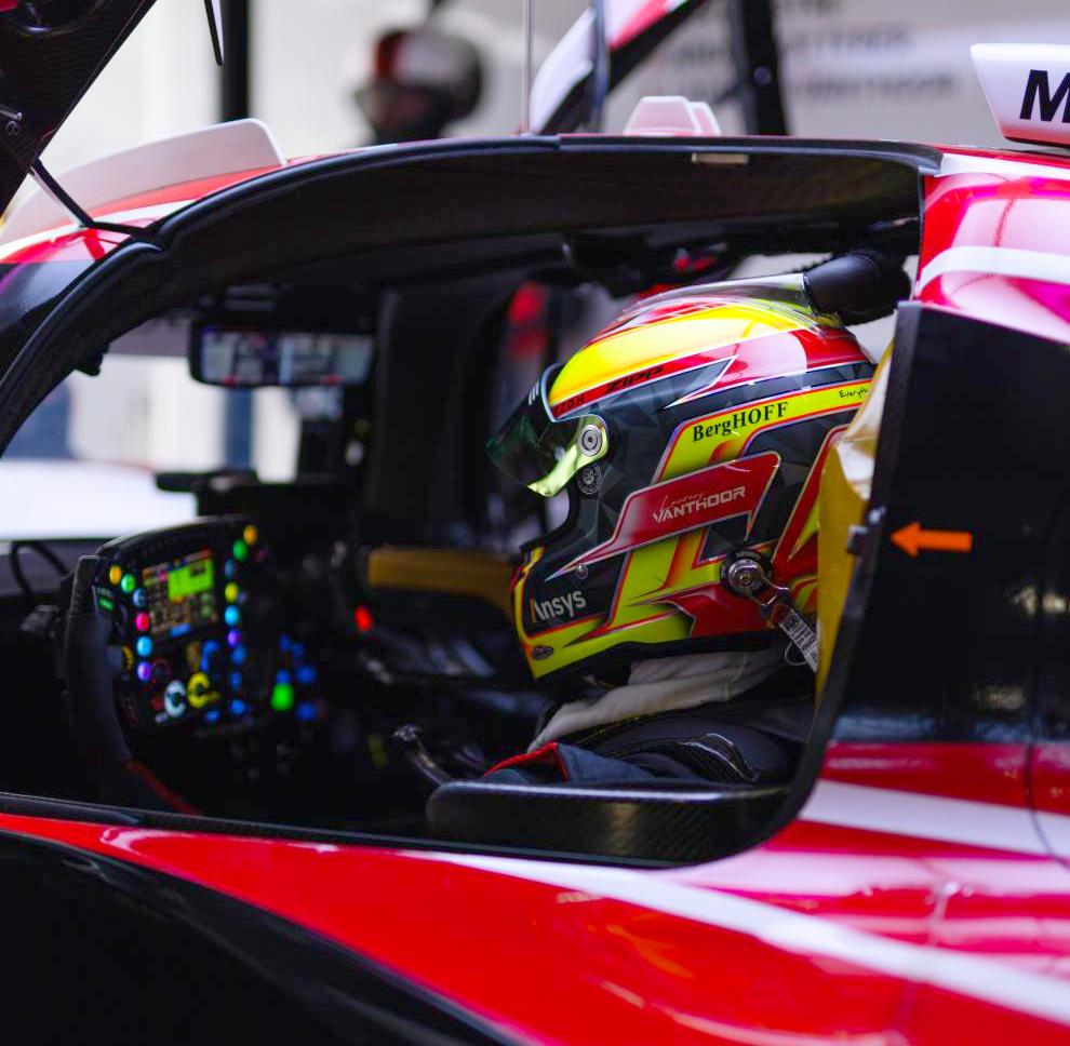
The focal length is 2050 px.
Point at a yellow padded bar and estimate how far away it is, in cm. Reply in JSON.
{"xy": [443, 573], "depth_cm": 231.7}
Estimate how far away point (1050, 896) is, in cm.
111.9
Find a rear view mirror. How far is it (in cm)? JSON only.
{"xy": [278, 356], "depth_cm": 210.8}
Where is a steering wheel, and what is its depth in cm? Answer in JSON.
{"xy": [173, 647], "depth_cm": 170.8}
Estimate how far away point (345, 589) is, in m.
2.234
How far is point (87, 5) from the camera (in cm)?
132.6
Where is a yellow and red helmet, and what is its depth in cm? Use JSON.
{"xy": [679, 471], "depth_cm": 137.3}
